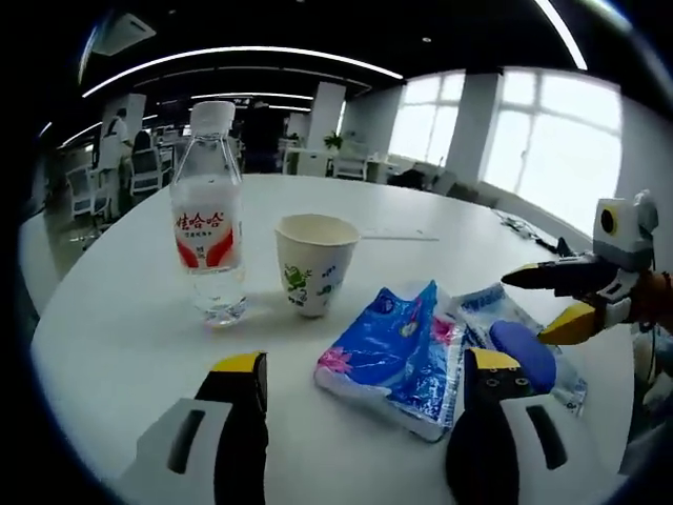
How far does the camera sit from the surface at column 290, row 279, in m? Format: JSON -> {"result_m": 0.179}
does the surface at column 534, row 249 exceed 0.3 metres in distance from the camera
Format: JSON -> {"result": true}
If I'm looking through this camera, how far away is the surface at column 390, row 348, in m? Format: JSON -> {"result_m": 0.165}
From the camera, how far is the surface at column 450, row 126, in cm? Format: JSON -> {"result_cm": 276.0}
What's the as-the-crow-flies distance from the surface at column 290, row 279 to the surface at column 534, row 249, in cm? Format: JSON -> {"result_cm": 87.7}
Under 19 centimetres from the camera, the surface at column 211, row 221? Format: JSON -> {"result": true}
